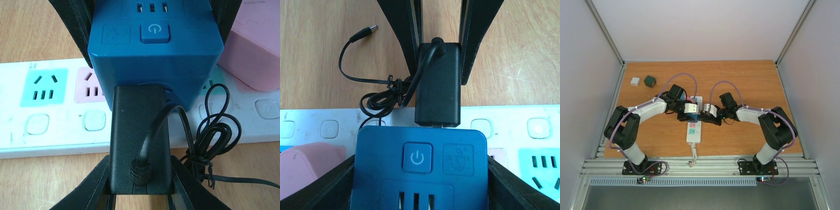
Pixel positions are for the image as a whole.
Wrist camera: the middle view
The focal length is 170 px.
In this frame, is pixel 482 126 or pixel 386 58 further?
pixel 386 58

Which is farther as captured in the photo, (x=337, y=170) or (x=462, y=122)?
(x=462, y=122)

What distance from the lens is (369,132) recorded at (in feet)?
0.26

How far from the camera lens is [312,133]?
0.483 feet

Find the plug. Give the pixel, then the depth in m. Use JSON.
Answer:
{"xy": [438, 83], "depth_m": 0.094}

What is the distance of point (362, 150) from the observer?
0.250 ft

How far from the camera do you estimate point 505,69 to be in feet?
0.56

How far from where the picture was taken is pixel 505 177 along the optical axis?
65mm

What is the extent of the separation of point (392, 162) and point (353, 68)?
149 millimetres

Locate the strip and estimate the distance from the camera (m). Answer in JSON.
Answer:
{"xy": [507, 127], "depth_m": 0.130}

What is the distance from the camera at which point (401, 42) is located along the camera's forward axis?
9.9cm

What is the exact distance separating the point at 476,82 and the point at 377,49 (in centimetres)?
11.5

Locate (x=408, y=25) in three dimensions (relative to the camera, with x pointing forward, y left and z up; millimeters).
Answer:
(91, 5, 42)

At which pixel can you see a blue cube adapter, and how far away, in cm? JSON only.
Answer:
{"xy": [420, 162], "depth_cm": 7.2}

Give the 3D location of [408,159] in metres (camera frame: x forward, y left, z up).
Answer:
(0.072, 0.004, -0.024)

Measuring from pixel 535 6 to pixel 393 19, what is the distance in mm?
178

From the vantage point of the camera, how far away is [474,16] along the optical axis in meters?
0.08

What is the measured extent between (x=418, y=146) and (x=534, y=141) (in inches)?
3.96

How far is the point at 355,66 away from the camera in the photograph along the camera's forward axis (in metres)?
0.19

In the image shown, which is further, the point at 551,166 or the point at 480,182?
the point at 551,166
